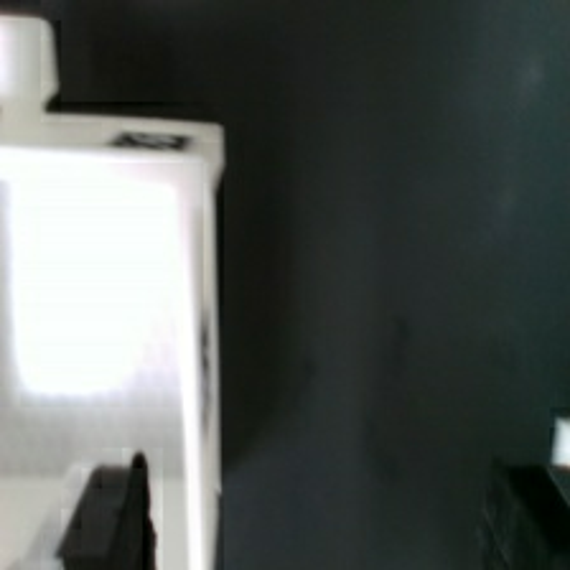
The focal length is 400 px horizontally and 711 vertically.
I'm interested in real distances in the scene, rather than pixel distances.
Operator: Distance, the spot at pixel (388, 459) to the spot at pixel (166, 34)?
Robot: 5.1 inches
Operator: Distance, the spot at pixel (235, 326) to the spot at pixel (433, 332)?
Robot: 3.2 inches
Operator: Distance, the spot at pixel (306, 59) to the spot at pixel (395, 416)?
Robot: 3.5 inches
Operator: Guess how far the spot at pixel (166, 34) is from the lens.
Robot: 5.5 inches
